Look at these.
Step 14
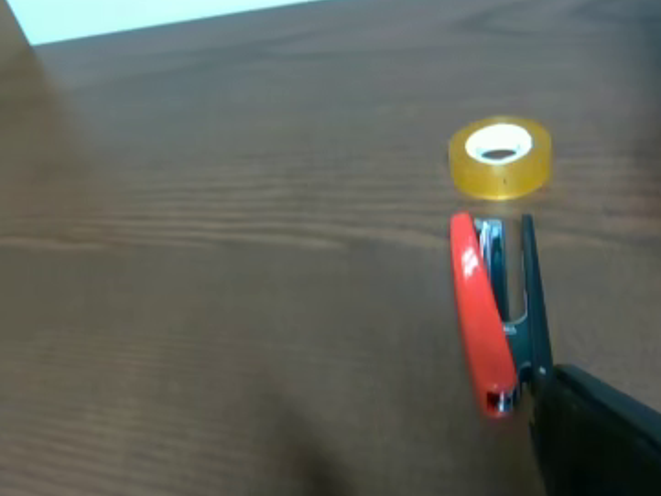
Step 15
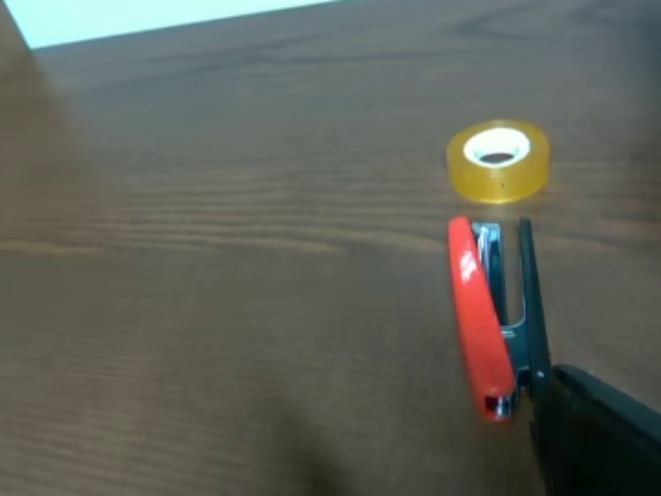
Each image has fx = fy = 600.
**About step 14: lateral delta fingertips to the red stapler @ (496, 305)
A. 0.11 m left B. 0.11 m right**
B

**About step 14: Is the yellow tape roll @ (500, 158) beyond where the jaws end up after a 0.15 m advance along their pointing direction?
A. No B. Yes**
B

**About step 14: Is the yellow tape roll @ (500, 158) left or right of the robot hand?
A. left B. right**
B

